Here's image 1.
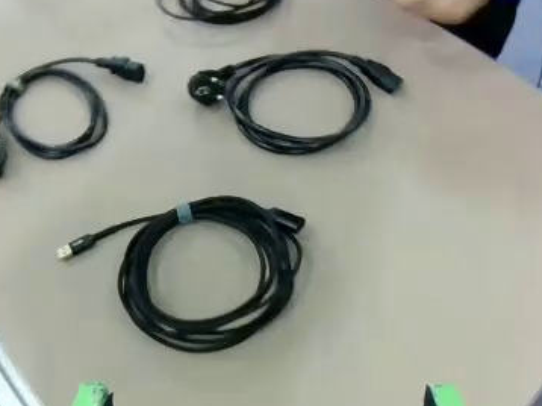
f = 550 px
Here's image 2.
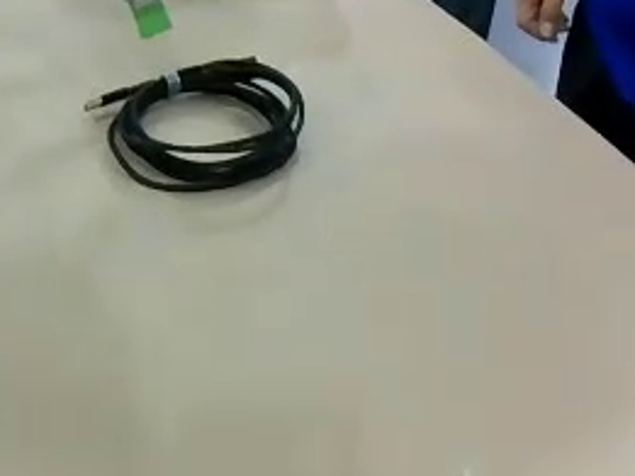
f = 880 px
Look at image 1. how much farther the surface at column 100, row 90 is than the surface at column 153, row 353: 7.0 in
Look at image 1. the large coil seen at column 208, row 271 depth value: 18.4 in
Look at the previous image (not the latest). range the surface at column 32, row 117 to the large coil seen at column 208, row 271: 11.8 in
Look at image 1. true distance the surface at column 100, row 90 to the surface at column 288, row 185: 10.2 in
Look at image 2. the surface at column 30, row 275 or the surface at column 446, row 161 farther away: The surface at column 446, row 161
